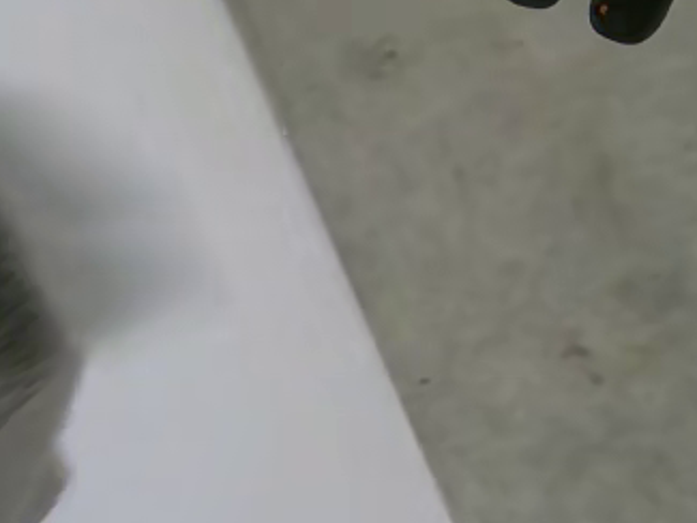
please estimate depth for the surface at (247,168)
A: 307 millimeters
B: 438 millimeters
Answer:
B: 438 millimeters
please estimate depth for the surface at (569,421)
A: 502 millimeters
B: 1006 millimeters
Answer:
A: 502 millimeters
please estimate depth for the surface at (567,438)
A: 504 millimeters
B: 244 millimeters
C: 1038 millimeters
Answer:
A: 504 millimeters
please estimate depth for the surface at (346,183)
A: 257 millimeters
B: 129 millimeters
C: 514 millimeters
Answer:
C: 514 millimeters
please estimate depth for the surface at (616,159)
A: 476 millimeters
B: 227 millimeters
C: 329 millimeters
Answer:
A: 476 millimeters
